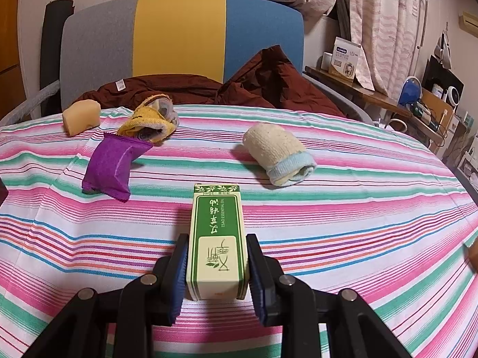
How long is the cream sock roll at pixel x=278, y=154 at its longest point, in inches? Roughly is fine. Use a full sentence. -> The span of the cream sock roll at pixel x=278, y=154 along its longest direction is 3 inches.
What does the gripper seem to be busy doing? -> Picking up or placing a small box
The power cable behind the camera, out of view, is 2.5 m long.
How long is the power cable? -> The power cable is 2.5 m long.
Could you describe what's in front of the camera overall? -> A table covered with a colourful striped cloth has several small items on it, including a purple packet, rolled-up fabric bundles and a tan block. Black gripper jaws are at a green and cream box in the foreground. Behind the table is a chair with a grey, yellow and blue back, with a dark reddish-brown cloth on it.
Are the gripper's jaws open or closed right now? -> Closed around a box
